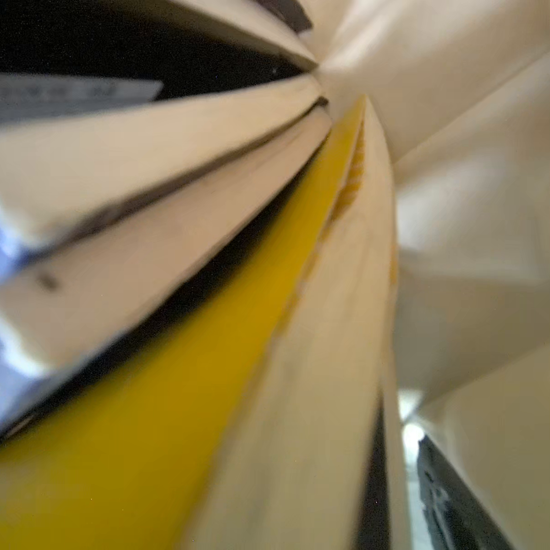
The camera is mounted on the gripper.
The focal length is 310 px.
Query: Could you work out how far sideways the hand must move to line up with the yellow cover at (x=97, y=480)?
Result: That's 0.9 in to the left.
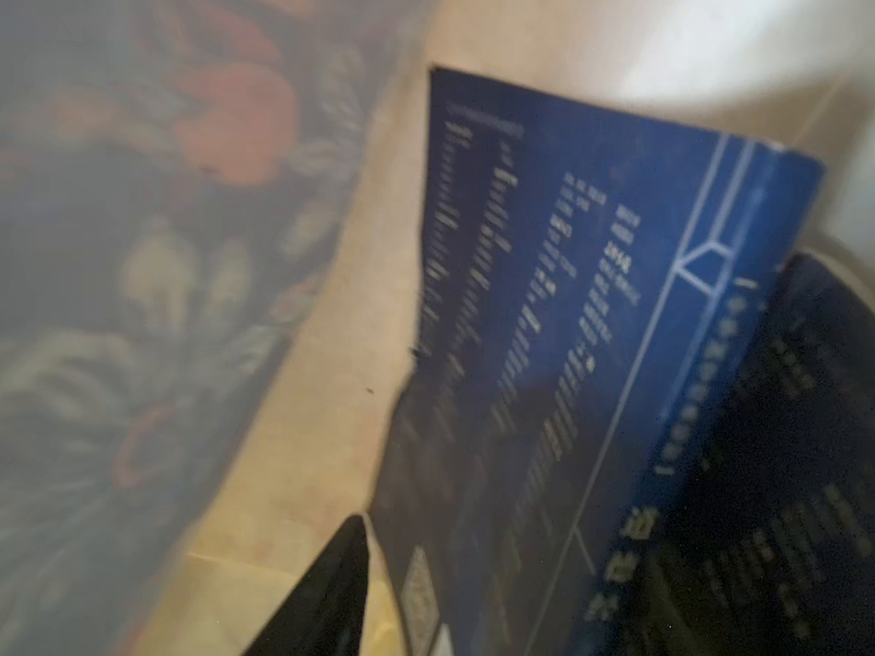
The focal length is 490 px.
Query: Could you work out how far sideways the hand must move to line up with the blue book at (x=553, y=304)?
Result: That's 0.4 in to the right.
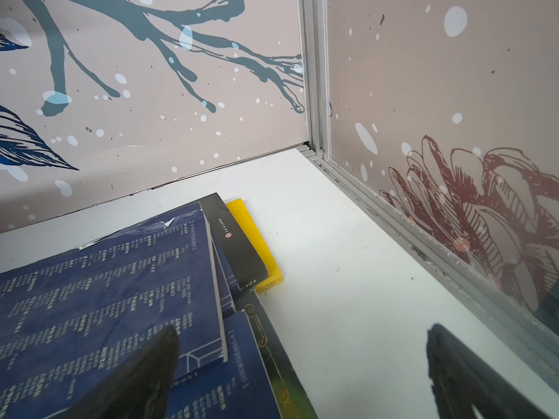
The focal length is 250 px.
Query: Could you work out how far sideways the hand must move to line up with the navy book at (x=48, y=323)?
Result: That's 6.6 in to the left.
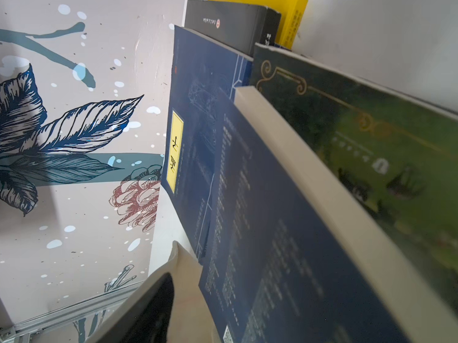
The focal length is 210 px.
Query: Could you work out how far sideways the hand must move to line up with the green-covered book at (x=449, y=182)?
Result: That's 2.4 in to the right.
